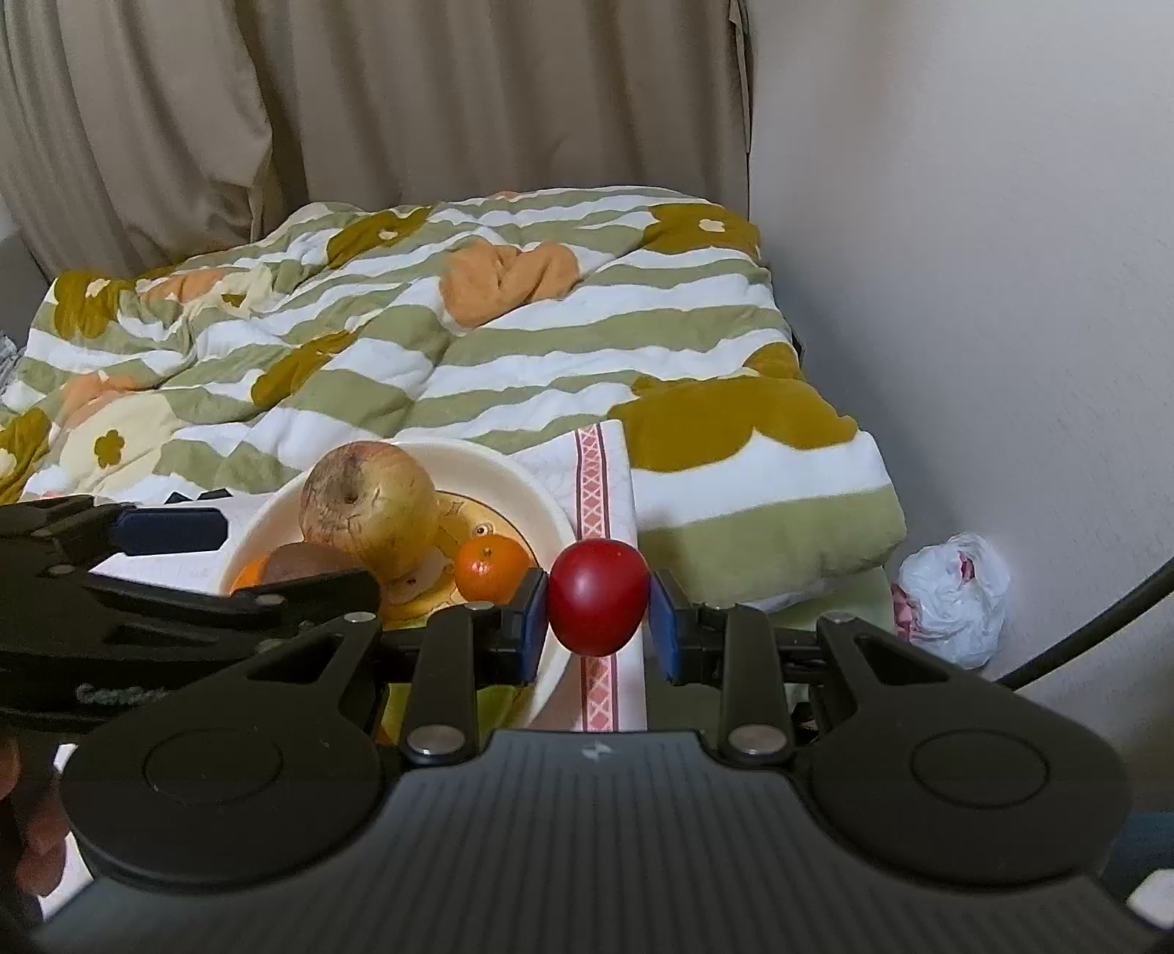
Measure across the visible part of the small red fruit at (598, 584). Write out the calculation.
Physical span ~ 3.0 cm
Edge pixels: (592, 655), (603, 539)
Span in pixels = sqrt((603 - 592)**2 + (655 - 539)**2) = 117 px
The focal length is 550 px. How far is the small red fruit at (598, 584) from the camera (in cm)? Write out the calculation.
Depth = focal length * physical span / span in pixels = 550 * 3.0 / 117 = 14.1 cm
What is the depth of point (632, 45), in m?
1.002
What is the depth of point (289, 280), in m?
0.939
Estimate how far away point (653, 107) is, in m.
1.127
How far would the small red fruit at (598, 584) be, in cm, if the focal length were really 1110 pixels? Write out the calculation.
Depth = focal length * physical span / span in pixels = 1110 * 3.0 / 117 = 28.5 cm
